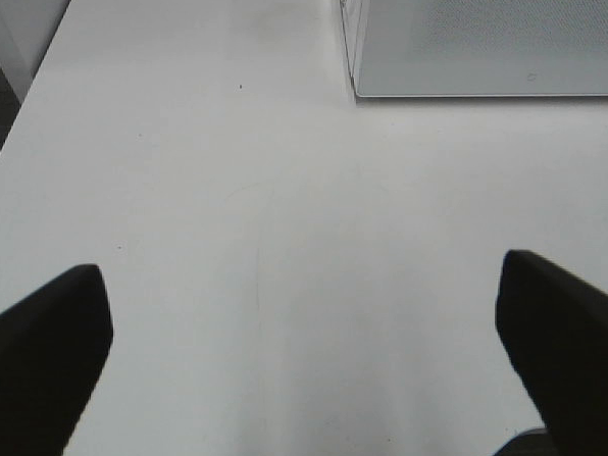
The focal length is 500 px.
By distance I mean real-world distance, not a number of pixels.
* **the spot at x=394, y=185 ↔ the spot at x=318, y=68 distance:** 193 mm.
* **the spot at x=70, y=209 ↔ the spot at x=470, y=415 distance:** 373 mm.
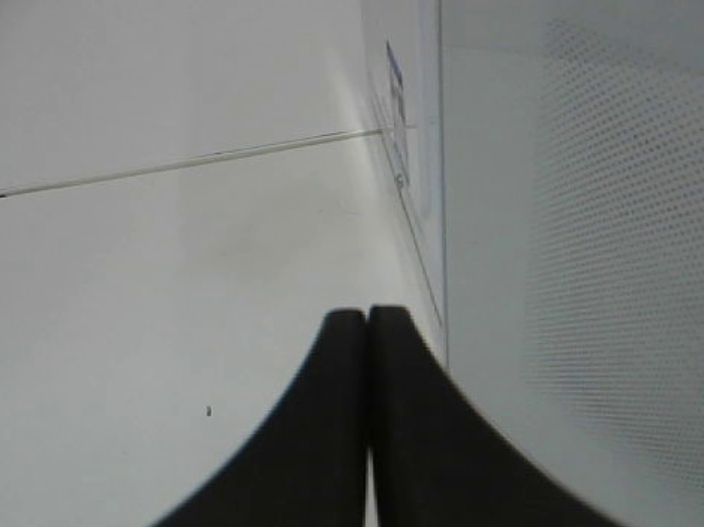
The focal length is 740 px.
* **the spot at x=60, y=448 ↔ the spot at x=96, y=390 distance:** 35 mm.
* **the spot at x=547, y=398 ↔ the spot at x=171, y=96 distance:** 449 mm.
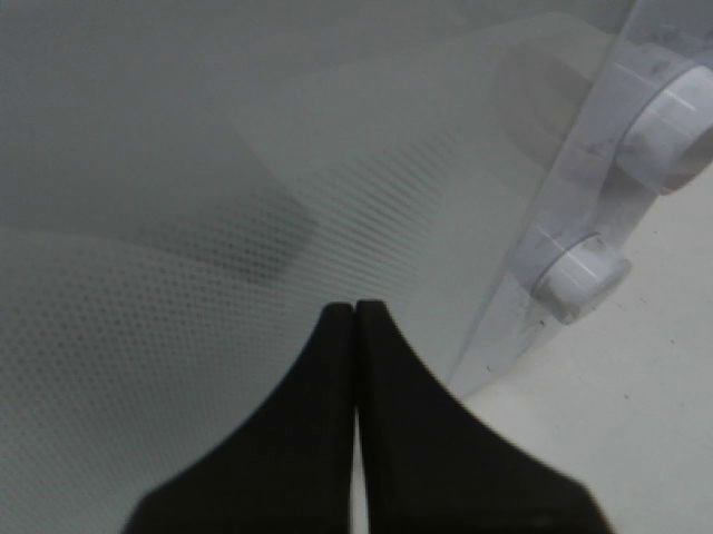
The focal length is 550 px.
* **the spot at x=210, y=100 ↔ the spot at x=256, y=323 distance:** 60 mm.
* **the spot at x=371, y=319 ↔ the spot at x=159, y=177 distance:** 47 mm.
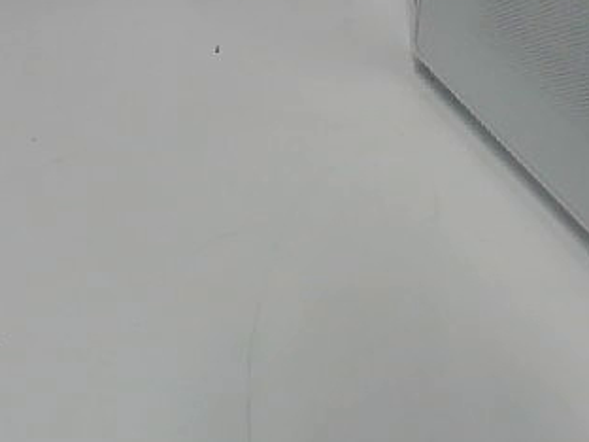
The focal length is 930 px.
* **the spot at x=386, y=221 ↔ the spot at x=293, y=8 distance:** 189 mm.
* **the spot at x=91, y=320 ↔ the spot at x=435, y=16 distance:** 249 mm.
